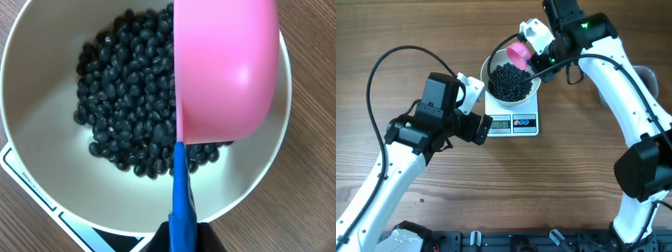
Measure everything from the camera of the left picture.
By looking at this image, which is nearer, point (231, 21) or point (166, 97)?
point (231, 21)

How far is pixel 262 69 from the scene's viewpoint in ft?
0.33

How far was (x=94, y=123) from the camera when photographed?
0.749 ft

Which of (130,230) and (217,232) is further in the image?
(217,232)

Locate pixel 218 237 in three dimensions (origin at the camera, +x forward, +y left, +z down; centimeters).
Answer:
(26.4, -4.7, 10.3)

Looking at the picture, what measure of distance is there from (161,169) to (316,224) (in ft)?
0.50

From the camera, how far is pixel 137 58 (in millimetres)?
206

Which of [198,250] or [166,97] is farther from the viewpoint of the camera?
[166,97]

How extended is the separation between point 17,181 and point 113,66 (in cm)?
14.8

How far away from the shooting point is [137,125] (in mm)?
208

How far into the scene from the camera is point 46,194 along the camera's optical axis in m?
0.17

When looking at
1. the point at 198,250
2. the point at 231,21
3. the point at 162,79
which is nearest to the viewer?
the point at 198,250

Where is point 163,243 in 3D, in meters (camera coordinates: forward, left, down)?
(0.075, 0.001, 0.031)

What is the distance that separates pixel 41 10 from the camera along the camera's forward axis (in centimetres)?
18.0

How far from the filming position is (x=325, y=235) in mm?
250

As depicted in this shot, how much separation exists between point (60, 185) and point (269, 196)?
176 millimetres

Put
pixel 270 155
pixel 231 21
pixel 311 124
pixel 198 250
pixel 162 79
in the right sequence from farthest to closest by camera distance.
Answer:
pixel 311 124, pixel 162 79, pixel 270 155, pixel 231 21, pixel 198 250

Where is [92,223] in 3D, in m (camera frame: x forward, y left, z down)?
(0.171, 0.044, 0.056)

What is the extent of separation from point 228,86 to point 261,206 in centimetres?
19.0

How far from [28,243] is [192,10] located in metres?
0.28

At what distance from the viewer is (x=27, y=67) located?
18.9cm

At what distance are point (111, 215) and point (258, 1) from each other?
0.14m

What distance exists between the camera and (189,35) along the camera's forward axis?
0.10 m
